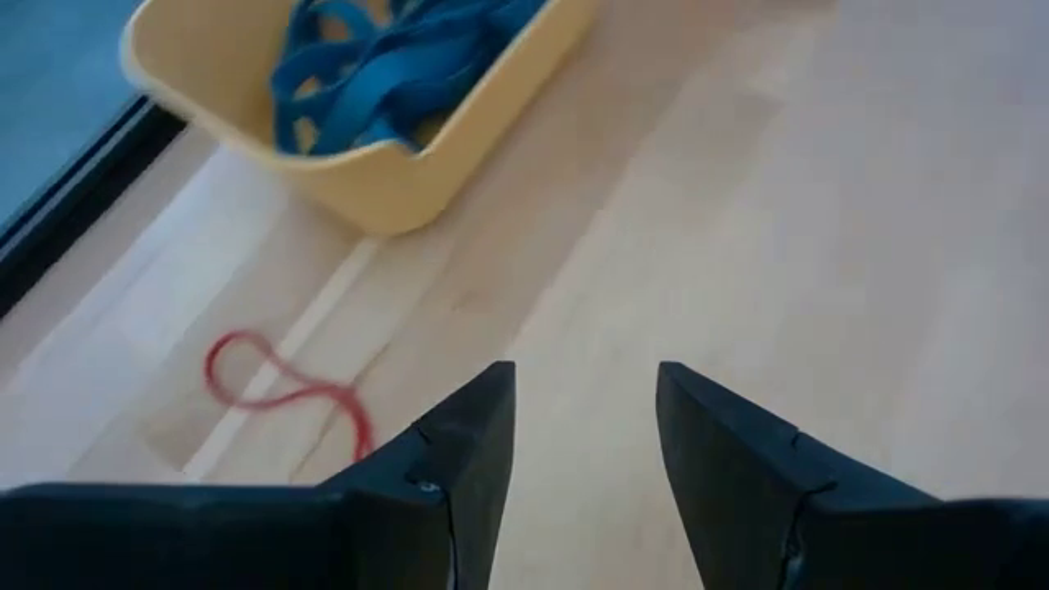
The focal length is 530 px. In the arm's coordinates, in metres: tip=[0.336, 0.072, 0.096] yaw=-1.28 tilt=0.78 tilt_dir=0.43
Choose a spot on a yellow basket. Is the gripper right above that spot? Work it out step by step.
Yellow basket: pixel (202, 43)
Where the gripper would land: (592, 462)
Offset right in the image ≈ -0.166 m
Offset up in the image ≈ 0.176 m
Image right, in the arm's axes = (cos(yaw), sin(yaw)) = (cos(-1.28), sin(-1.28)) = (0.287, -0.958)
Image up, in the arm's axes = (-sin(yaw), cos(yaw)) = (0.958, 0.287)
Move = offset right × image right + offset up × image up = -0.166 × (0.287, -0.958) + 0.176 × (0.958, 0.287) = (0.121, 0.210) m
New position = tip + move = (0.336, 0.072) + (0.121, 0.210) = (0.457, 0.282) m
Distance to move = √(0.121² + 0.210²) = 0.242 m
Lined up (within 0.02 m)? 0.242 ≥ 0.02, so no
